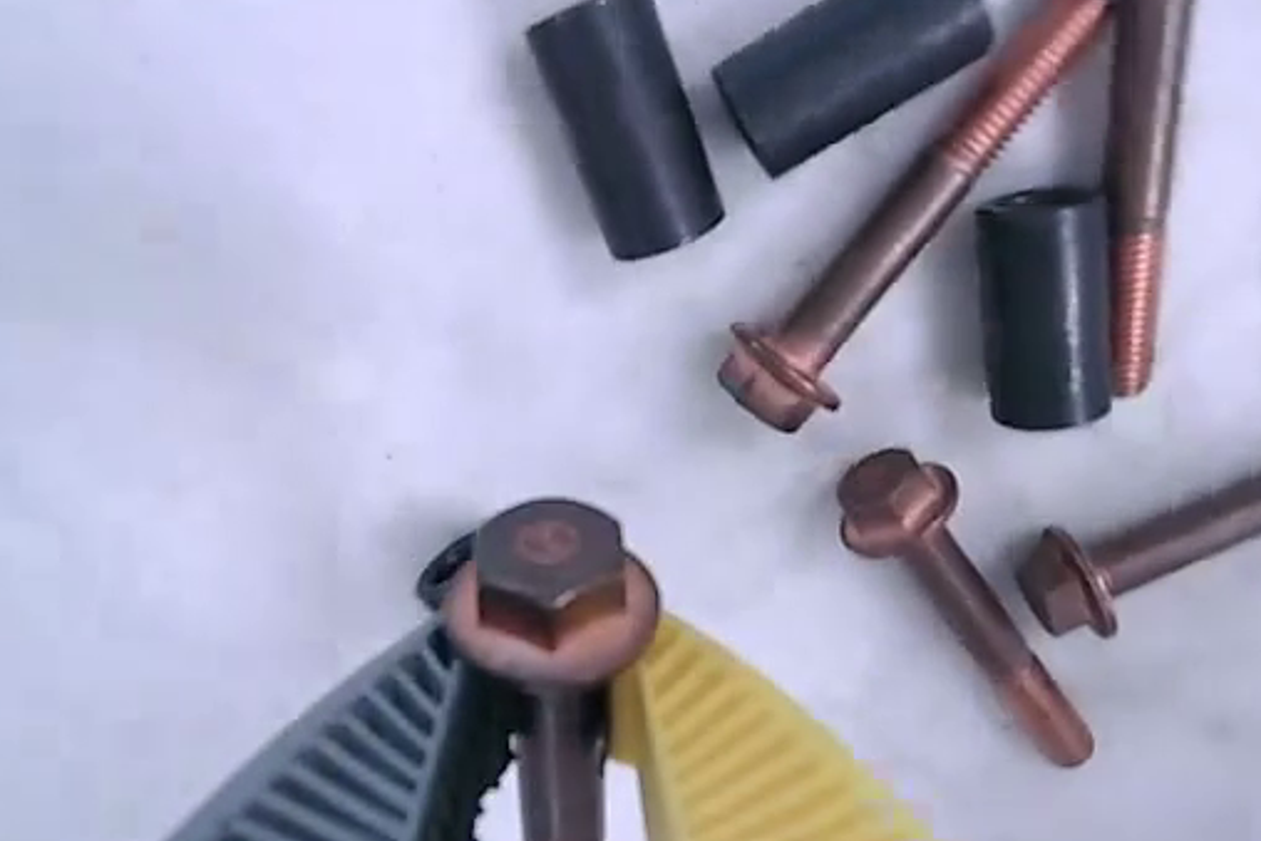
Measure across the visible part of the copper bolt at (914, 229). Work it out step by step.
Real size ≈ 6.5 cm
Opposite edges: (745, 407), (1069, 68)
Size in pixels = √((1069 - 745)² + (407 - 68)²) = 469 px
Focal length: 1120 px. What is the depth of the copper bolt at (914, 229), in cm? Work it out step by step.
Depth = focal length · real size / size in pixels = 1120 · 6.5 / 469 = 15.5 cm
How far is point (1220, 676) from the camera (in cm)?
19.7
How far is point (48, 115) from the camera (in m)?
0.17
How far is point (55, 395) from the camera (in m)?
0.18
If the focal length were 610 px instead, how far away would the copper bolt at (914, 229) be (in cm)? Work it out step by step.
Depth = focal length · real size / size in pixels = 610 · 6.5 / 469 = 8.5 cm
